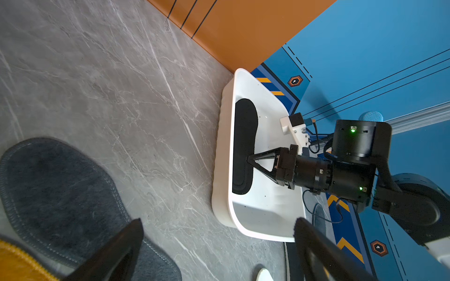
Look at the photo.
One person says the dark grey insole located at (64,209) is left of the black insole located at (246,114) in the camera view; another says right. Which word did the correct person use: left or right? left
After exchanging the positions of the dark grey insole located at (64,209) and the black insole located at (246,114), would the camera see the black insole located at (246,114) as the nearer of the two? yes
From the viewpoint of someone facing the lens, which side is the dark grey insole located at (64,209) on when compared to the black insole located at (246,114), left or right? right
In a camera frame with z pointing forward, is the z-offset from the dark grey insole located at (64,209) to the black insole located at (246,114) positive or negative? positive
